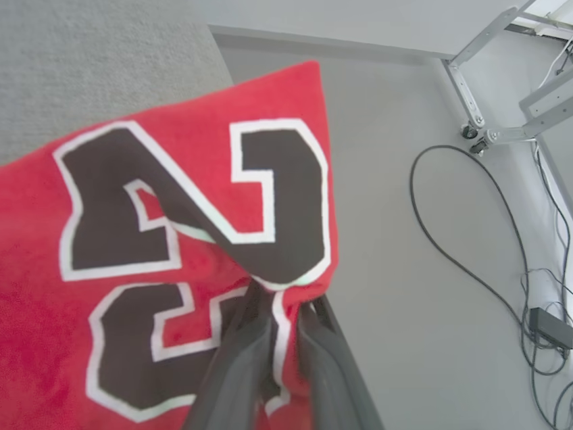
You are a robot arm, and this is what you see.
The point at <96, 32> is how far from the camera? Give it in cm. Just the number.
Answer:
21.9
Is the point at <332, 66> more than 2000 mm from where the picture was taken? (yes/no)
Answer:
no
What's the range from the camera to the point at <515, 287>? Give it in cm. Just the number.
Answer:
71.8
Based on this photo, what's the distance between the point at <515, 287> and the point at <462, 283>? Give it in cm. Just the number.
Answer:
15.0
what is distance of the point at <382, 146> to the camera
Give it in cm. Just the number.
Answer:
72.4
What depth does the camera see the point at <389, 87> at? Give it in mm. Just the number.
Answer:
801
